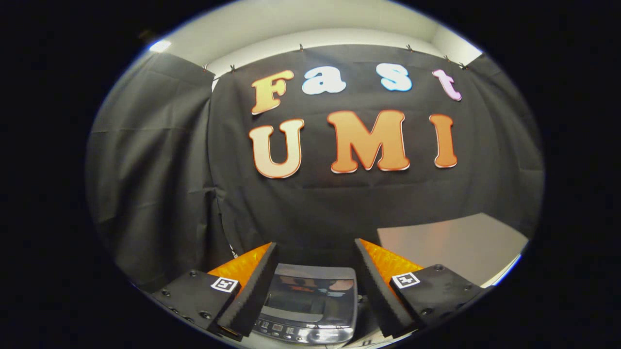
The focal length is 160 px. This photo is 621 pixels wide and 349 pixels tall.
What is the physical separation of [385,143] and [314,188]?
1.348 ft

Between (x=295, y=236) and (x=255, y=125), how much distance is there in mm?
760

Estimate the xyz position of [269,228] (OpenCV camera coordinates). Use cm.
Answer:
(-26.5, 32.0, 86.7)

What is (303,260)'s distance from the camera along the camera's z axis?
82.8 centimetres

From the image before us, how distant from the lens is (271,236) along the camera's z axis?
875mm

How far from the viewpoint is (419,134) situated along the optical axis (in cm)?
61.4

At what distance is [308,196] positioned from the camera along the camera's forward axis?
2.514 feet

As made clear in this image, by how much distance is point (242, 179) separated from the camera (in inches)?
34.44

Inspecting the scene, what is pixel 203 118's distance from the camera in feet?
2.471

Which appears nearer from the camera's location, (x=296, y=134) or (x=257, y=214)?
(x=296, y=134)

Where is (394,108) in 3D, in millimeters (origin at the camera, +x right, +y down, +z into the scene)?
(398, -411, 641)

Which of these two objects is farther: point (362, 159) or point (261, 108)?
point (261, 108)

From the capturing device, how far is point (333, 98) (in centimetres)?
72.5

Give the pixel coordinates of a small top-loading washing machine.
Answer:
(308, 303)

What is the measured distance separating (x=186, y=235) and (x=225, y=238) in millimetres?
266

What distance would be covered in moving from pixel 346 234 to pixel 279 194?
41.5 centimetres

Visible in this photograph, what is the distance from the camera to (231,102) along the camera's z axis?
33.21 inches

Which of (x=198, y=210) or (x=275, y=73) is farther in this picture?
(x=275, y=73)
